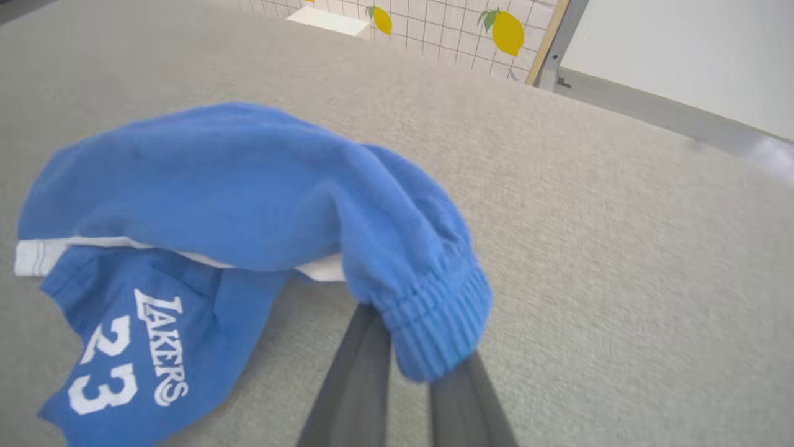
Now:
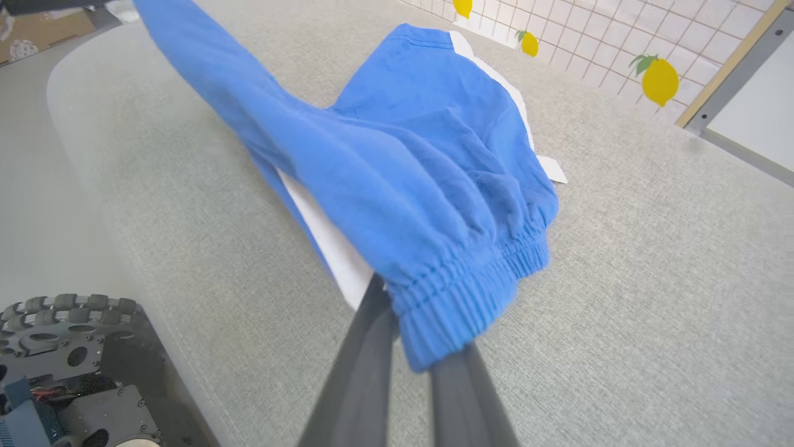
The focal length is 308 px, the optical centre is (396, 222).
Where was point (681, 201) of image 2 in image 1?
[523, 166]
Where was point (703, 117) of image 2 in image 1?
[554, 57]
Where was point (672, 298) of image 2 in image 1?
[526, 278]
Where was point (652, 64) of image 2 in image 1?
[497, 17]
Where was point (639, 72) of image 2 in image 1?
[487, 28]
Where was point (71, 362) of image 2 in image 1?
out of view
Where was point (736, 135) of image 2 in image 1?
[584, 66]
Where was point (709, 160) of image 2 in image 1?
[546, 113]
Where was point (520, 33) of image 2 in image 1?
[369, 9]
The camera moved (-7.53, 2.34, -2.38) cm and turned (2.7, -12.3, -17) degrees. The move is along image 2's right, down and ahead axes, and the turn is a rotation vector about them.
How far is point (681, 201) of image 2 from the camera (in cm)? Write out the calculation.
In image 1: (523, 166)
Lens distortion: too large to triangulate
Depth ≈ 25.0 cm
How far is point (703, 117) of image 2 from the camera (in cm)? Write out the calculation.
In image 1: (554, 57)
Lens distortion: too large to triangulate
Depth ≈ 75.3 cm
